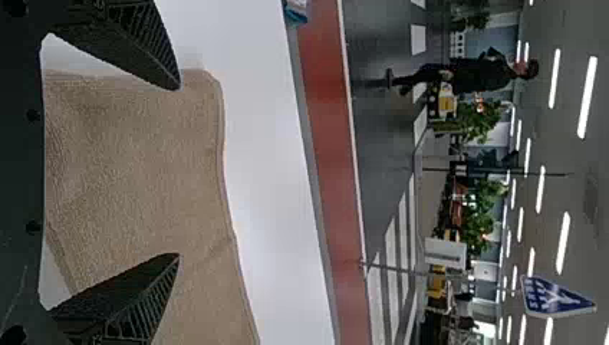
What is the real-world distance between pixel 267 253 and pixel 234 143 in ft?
0.598

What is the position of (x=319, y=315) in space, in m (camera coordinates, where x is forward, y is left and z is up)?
(0.651, -0.031, -0.303)

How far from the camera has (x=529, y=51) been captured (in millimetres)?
9936

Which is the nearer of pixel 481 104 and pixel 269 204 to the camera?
pixel 269 204

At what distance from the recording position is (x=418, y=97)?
7033mm

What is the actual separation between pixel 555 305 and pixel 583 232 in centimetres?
320.5

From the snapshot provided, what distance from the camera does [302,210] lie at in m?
0.566

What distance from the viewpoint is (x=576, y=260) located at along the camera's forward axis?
5.096 m

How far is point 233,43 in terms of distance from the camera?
39.0 centimetres

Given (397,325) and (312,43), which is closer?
(312,43)

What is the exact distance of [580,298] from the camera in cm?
260.4

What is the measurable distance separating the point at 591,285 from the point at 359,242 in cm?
377.5

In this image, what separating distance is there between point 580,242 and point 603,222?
1.012m

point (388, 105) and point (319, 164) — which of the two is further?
point (388, 105)

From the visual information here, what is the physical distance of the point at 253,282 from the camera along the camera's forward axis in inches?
17.73

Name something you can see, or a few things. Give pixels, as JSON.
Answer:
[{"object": "towel", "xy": [137, 157]}]

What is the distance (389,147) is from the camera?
4692mm

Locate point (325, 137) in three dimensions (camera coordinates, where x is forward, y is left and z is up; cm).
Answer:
(259.3, -17.1, 28.2)
